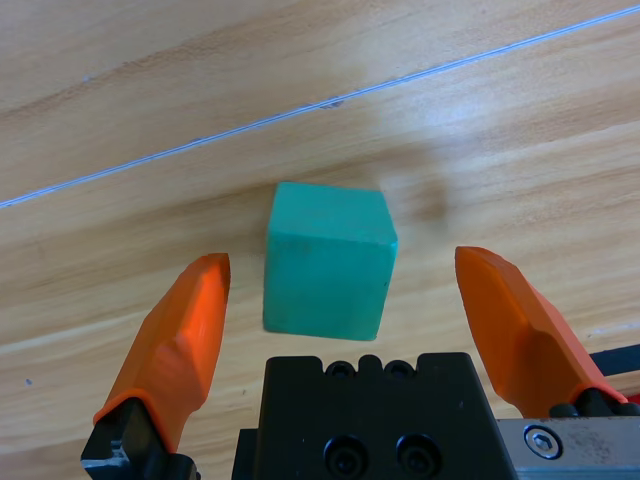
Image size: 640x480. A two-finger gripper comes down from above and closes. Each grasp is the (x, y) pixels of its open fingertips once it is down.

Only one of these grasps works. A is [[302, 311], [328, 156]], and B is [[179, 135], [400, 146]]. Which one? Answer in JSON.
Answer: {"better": "A", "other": "misses"}

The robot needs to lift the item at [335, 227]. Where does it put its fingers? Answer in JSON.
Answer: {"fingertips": [[242, 235], [405, 252]]}

